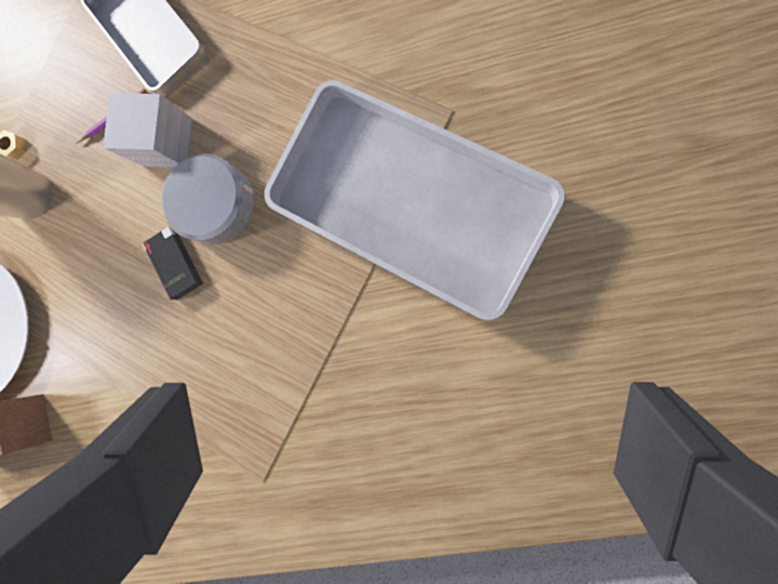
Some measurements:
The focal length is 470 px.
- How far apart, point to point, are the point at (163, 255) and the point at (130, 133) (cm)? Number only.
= 11.9
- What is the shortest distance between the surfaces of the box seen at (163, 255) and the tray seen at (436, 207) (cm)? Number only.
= 10.7
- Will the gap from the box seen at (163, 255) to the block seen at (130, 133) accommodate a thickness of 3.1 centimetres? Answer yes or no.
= yes
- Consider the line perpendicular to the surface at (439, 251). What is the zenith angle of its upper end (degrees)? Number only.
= 0
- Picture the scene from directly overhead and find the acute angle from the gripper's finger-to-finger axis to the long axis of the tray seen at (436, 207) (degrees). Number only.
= 29
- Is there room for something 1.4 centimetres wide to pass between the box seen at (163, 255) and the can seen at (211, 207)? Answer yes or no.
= no
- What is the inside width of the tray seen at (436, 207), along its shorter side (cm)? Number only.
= 12.5
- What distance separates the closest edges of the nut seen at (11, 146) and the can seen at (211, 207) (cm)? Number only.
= 20.3
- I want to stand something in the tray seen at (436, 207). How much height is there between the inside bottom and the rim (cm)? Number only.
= 2.5
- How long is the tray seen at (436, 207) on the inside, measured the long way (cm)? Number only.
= 24.0
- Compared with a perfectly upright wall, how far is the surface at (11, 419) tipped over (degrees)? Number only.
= 0
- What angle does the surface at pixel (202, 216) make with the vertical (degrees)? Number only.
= 90
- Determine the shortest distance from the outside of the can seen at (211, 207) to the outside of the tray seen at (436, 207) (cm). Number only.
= 2.3
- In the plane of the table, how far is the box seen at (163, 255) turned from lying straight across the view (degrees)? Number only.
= 60
